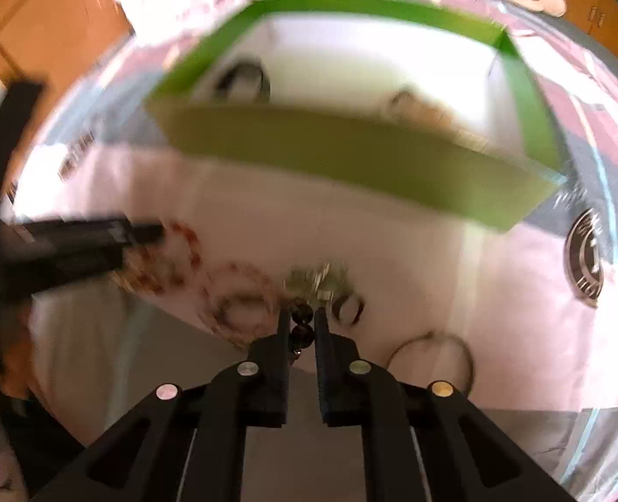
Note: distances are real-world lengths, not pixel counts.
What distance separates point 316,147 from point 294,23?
21.5 cm

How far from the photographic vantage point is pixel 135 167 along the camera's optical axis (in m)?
0.218

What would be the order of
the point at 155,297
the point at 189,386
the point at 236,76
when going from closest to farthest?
the point at 189,386 < the point at 155,297 < the point at 236,76

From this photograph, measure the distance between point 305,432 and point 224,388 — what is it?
3.77 inches

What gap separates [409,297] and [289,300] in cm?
7.2

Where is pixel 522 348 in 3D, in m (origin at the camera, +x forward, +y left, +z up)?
(0.125, -0.140, -0.064)

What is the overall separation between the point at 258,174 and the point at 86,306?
0.198 meters

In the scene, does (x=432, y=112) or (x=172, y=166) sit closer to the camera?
(x=432, y=112)

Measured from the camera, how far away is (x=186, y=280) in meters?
0.172

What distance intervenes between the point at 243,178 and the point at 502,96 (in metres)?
0.243

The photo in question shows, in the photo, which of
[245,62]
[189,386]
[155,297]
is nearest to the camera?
[189,386]

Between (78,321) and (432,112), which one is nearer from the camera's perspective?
(432,112)

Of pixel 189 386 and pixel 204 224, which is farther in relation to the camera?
pixel 204 224

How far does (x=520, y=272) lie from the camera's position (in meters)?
0.140

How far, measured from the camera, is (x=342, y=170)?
0.526ft

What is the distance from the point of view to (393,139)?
0.117 metres

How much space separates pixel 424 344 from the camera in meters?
0.139

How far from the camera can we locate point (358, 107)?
20.0cm

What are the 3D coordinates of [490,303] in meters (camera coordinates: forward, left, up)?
(0.139, -0.115, -0.033)

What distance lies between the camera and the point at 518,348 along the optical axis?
12.6 centimetres

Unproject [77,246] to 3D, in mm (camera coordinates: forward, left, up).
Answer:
(82, 99, 2)

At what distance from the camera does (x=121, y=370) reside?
0.156m

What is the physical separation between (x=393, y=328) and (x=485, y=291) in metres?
0.066
